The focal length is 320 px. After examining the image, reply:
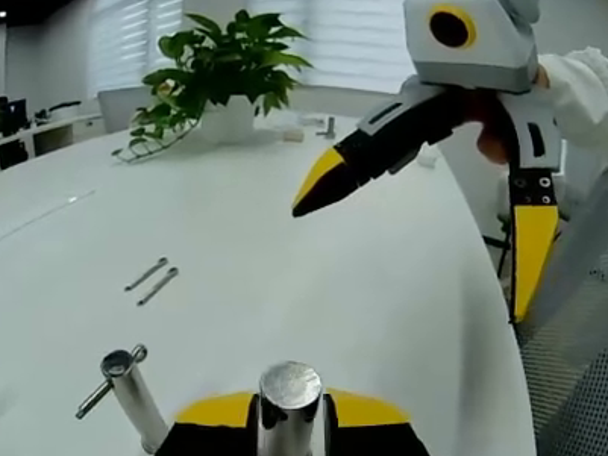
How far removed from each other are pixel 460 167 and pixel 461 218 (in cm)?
195.9

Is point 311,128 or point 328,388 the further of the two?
point 311,128

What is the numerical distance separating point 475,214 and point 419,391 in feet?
7.72

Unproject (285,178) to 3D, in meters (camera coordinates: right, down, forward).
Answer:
(-0.030, -0.084, 0.530)

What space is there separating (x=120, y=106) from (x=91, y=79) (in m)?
2.71

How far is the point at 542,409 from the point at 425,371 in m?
0.10

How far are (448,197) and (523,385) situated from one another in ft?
1.31

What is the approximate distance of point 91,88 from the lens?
3106 millimetres

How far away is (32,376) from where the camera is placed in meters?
0.13

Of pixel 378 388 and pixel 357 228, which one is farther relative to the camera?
pixel 357 228

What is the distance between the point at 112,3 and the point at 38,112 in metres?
1.56

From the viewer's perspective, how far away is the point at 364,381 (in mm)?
169

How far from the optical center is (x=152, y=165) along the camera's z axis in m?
0.58

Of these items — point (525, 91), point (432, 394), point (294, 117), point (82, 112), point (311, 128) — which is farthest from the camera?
point (82, 112)

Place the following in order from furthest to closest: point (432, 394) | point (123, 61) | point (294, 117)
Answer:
point (123, 61) → point (294, 117) → point (432, 394)

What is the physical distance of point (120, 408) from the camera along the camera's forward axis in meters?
0.13

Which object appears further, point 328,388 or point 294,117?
point 294,117

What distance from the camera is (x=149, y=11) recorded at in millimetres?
2508

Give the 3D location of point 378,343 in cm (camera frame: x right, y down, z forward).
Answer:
(5.0, 7.5, 19.9)

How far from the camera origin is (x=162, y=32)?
2547 millimetres

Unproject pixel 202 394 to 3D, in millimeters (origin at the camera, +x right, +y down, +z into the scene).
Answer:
(-55, 90, 150)

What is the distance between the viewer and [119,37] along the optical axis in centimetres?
273.5

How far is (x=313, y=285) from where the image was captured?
25.5 cm
